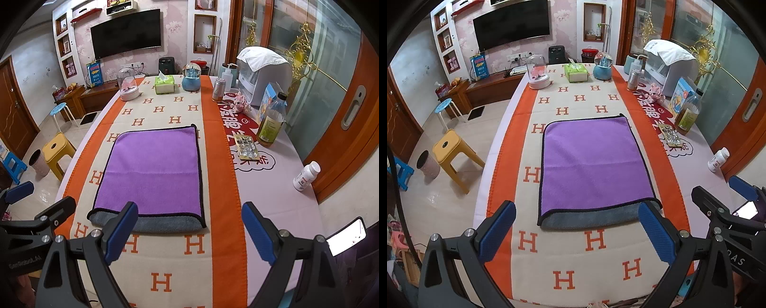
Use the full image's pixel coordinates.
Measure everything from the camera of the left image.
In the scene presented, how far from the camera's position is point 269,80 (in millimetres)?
499

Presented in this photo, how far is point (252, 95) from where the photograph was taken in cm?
58.3

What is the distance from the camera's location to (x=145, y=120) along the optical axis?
1.778 feet

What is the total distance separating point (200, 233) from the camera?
0.301m

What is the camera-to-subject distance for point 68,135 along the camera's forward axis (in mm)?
1621

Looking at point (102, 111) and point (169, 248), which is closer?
point (169, 248)

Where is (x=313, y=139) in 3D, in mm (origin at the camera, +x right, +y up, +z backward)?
(562, 107, -478)

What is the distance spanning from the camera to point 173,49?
162.3 centimetres

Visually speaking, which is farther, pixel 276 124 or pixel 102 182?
pixel 276 124

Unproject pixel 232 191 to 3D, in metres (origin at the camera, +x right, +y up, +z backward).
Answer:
(0.113, -0.074, -0.367)

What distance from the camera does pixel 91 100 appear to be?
1763mm

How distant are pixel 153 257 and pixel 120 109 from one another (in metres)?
0.630

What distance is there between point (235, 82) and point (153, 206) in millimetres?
823

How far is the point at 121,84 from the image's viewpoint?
0.602m

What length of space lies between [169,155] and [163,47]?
2035mm

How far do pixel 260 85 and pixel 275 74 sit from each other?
0.305ft

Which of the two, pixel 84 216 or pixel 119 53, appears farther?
pixel 119 53
